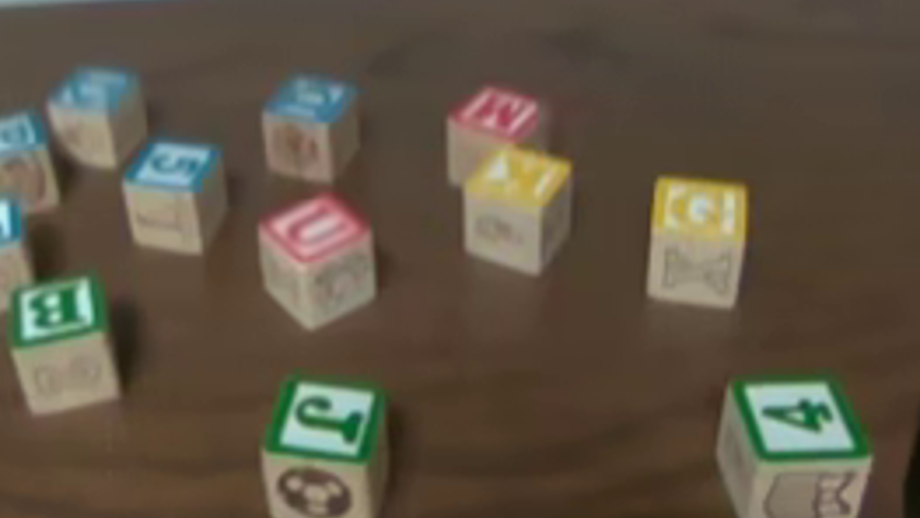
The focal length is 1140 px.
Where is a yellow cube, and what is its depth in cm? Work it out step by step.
Position in the image: (701, 211)
Edges: (694, 301), (702, 183)
Span in pixels = sqrt((702 - 694)**2 + (301 - 183)**2) = 118 px
Physical span ~ 4.1 cm
Distance = focal length * physical span / span in pixels = 1140 * 4.1 / 118 = 39.6 cm
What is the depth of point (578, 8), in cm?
57.6
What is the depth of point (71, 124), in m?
0.481
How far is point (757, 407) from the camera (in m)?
0.313
